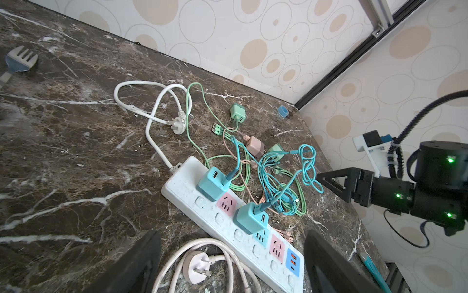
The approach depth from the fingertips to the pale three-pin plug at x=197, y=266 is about 0.073 meters.
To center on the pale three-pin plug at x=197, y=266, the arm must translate left.
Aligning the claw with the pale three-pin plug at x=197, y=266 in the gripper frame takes 0.046 meters to the left and 0.153 meters down.
